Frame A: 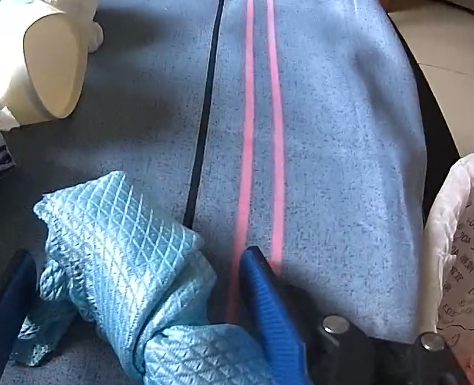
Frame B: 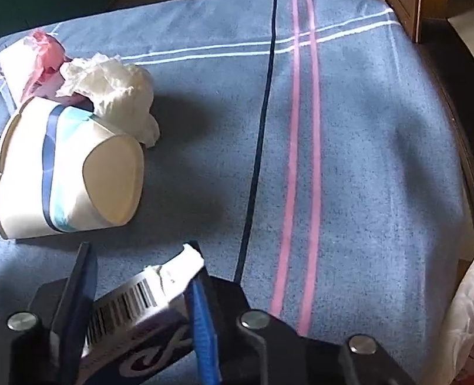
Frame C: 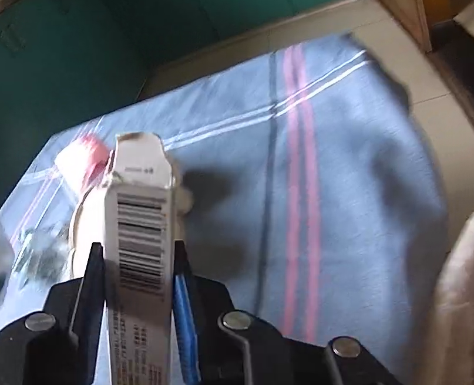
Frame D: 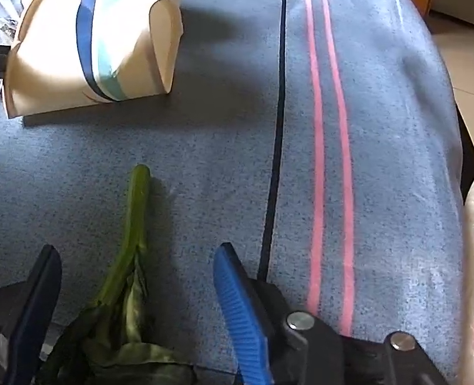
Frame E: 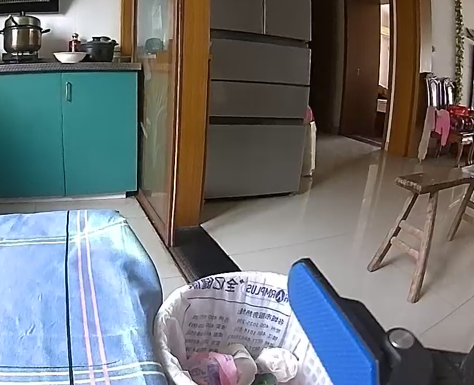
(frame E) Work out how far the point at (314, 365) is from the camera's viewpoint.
approximately 51.3 cm
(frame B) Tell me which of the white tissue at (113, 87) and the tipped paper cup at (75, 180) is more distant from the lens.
the white tissue
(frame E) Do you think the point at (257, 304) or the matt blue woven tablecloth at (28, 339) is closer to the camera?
the matt blue woven tablecloth at (28, 339)
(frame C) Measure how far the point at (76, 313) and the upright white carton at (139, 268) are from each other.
approximately 2.7 cm
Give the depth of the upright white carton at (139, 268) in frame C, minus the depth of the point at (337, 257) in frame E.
-153.8 cm
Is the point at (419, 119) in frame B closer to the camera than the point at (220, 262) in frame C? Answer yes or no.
yes
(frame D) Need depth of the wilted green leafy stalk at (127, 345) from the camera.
approximately 10.0 cm
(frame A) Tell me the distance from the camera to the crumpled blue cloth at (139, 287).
approximately 8.7 cm
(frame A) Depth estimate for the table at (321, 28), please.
approximately 21.2 cm
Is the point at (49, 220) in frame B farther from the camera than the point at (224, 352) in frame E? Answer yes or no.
no
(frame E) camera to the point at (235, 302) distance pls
approximately 54.6 cm
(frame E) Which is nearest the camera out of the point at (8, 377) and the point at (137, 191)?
the point at (8, 377)
